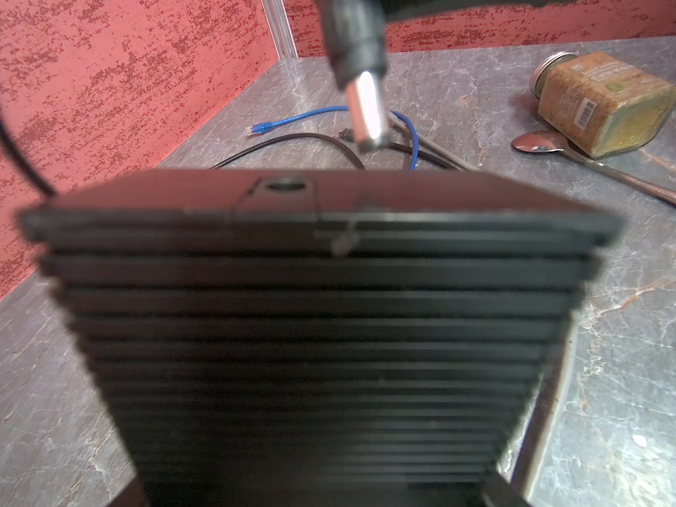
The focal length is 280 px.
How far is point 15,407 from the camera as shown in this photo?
25.4 cm

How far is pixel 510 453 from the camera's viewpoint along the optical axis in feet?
0.558

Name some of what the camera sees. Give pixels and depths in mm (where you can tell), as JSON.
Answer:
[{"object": "black ribbed switch", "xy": [319, 306]}, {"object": "round port", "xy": [284, 185]}, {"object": "bench", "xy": [635, 351], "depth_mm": 189}]

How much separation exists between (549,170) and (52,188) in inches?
25.22

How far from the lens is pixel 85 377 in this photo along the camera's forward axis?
25.6cm

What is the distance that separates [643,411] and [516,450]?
0.230 ft

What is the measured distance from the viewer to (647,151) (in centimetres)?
27.3

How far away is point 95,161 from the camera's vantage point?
43.1 centimetres

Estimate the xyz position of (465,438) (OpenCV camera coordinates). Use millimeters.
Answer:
(21, 29, 49)

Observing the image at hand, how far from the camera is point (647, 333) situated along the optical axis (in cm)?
19.3

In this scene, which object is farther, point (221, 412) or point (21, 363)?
point (21, 363)

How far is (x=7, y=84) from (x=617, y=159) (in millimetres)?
687

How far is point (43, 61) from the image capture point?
0.352 meters

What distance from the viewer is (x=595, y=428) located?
0.560 ft

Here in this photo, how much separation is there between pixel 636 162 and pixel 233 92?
0.644 meters

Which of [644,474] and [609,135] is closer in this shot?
[644,474]

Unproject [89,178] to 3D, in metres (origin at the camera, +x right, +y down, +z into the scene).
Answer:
(-0.406, -0.115, 0.430)

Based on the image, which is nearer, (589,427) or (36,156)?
(589,427)
